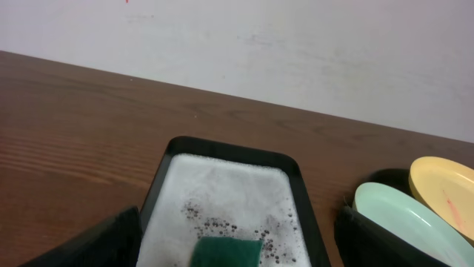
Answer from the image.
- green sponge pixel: [228, 251]
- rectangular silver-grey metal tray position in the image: [222, 147]
